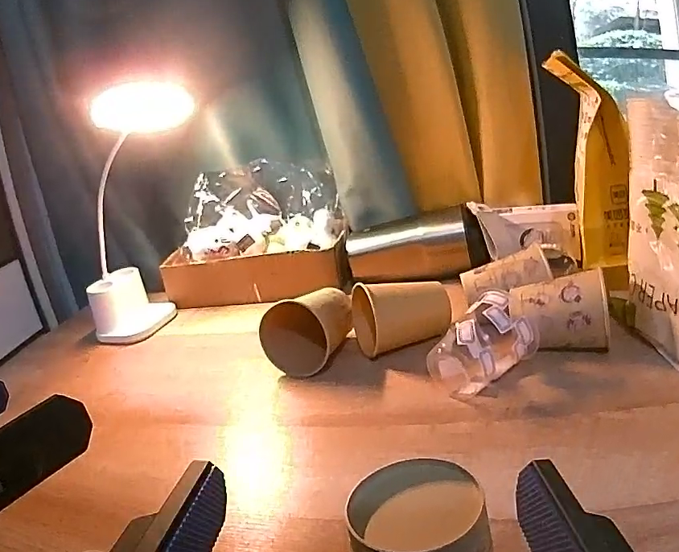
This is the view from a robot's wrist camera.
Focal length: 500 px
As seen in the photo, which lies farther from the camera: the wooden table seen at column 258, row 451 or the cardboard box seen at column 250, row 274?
the cardboard box
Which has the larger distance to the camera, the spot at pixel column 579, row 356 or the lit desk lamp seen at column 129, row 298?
the lit desk lamp seen at column 129, row 298
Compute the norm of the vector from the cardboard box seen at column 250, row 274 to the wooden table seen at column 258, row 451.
32.2 cm
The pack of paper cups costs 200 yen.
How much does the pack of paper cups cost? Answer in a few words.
200 yen
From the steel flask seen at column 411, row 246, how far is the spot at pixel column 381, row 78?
23.6 cm
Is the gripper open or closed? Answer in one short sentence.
The gripper is open.
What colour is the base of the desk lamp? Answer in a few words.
White
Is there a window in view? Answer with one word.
Yes
